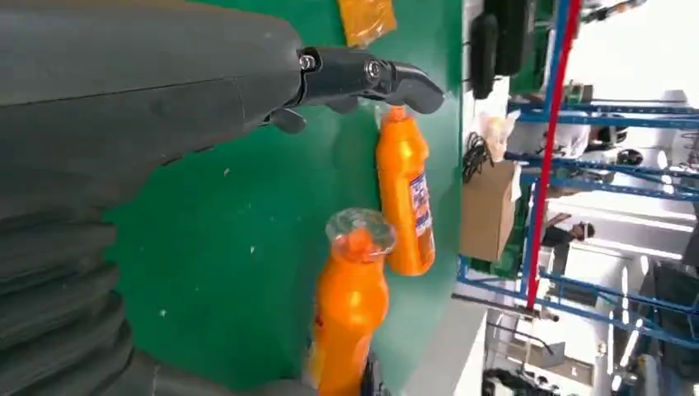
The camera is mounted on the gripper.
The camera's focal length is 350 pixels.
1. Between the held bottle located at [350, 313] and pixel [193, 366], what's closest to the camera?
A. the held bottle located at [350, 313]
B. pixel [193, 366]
B
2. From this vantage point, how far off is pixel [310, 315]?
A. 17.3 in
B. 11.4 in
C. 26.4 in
A
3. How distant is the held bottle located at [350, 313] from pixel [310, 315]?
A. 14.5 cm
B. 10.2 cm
B
